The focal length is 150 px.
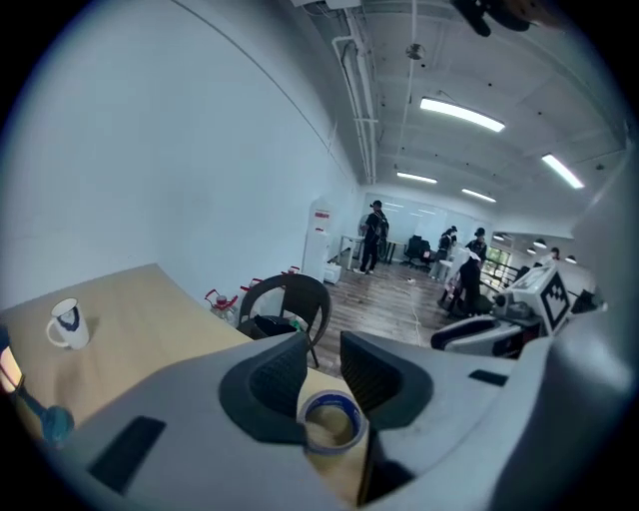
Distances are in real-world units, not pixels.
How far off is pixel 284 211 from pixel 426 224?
527.0cm

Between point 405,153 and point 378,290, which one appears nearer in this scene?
point 378,290

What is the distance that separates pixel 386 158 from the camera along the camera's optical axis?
444.4 cm

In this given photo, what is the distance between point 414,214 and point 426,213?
457 millimetres

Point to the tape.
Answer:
(332, 420)

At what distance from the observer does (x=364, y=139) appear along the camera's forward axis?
92.84 inches

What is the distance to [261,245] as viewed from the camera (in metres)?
1.26

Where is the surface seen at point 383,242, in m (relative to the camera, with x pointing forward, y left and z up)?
(3.124, -1.373, 0.320)

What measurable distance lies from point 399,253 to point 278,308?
5.10m

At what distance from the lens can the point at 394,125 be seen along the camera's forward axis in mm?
2788

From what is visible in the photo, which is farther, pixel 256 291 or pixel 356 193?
pixel 356 193

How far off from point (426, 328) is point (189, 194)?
2.52 meters

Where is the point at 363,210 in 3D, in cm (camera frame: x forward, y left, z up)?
(512.6, -153.7, 167.0)

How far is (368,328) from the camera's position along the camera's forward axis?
149.4 cm

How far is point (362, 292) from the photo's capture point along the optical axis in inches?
91.66

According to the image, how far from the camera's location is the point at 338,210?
3.27m

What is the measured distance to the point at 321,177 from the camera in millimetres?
2096

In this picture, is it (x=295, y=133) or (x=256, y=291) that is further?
(x=295, y=133)
